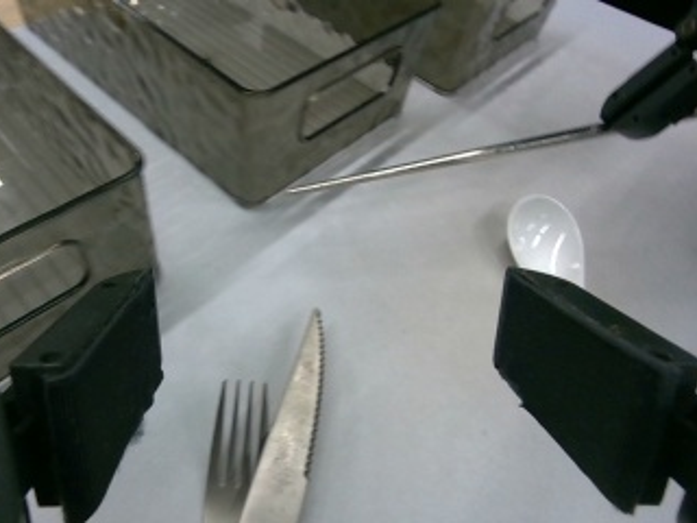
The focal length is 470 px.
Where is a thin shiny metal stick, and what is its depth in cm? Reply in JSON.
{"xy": [473, 155], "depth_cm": 27.6}
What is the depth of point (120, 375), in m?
0.079
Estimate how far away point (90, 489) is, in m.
0.068
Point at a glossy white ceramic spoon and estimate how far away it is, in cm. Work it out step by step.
Pixel: (543, 232)
Opposite edges: (508, 223), (583, 247)
Apparent size = √((583 − 508)² + (247 − 223)²) = 79 px
True size ≈ 4.3 cm
Depth = focal length × true size ÷ apparent size = 470 × 4.3 ÷ 79 = 25.6 cm
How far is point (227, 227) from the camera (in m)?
0.258
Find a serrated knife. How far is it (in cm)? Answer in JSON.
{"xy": [279, 480], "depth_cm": 17.4}
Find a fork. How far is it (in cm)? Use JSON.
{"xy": [231, 460], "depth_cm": 18.5}
